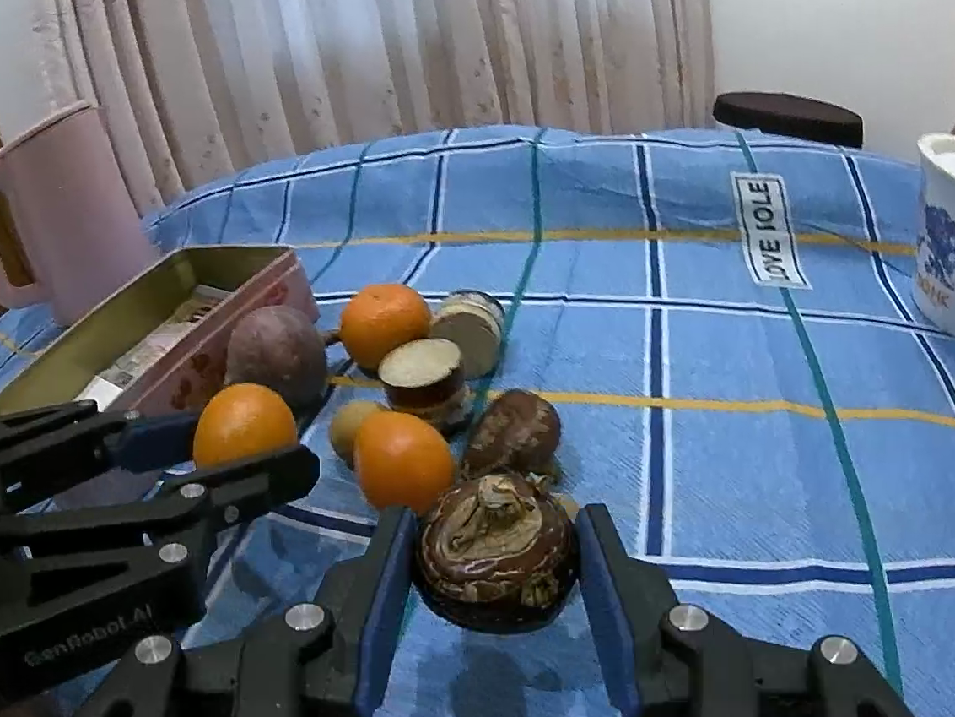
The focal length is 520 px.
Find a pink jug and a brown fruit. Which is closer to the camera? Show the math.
Pink jug: pixel (74, 219), depth ≈ 36.6 cm
Brown fruit: pixel (496, 547), depth ≈ 10.5 cm
Depths: 10.5 < 36.6
Closer: brown fruit
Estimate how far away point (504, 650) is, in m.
0.137
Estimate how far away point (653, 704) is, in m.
0.060
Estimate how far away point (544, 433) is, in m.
0.172
